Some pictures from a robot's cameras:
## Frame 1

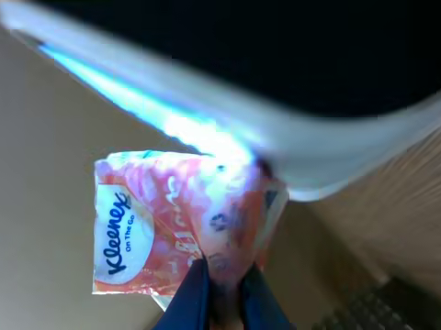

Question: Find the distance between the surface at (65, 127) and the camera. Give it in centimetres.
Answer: 47.5 centimetres.

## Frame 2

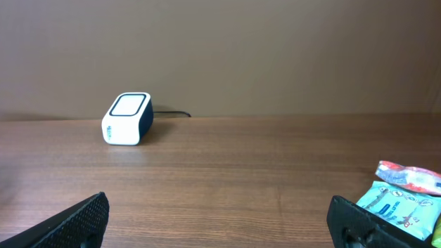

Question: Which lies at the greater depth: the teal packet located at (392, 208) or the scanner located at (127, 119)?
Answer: The scanner.

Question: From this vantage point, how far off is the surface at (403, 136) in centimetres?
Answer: 50.3 centimetres.

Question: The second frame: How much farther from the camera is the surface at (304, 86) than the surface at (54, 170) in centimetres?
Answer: 15.2 centimetres.

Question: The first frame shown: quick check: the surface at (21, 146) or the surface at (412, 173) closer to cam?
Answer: The surface at (412, 173).

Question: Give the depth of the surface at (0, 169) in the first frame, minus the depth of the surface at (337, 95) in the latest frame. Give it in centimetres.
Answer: -14.2 centimetres.

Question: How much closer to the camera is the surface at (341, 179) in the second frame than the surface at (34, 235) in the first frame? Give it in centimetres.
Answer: 10.1 centimetres.

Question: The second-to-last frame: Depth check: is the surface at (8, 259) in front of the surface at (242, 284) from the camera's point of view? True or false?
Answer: False.

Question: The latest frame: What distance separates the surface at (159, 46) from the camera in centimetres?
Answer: 56.5 centimetres.

